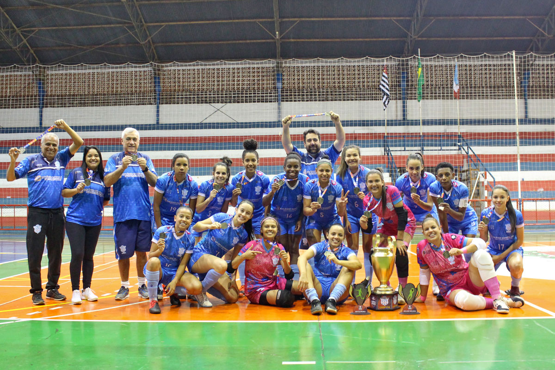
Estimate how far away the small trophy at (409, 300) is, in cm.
448.8
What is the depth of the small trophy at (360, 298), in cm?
453.1
